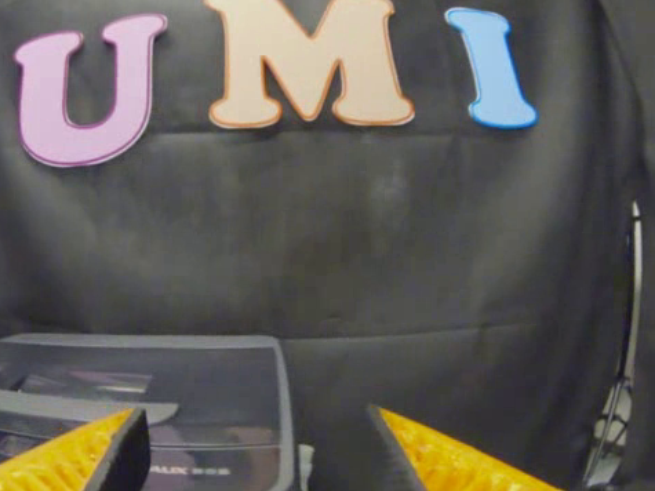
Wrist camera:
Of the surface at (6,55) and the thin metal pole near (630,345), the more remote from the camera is the thin metal pole near (630,345).
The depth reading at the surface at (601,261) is 783 mm.
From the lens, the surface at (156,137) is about 659 mm away.
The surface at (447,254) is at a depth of 726 mm.
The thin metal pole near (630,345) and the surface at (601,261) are 260 mm apart.
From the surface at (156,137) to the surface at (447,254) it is 517 mm.
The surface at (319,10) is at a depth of 695 mm.
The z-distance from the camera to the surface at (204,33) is 662 mm.
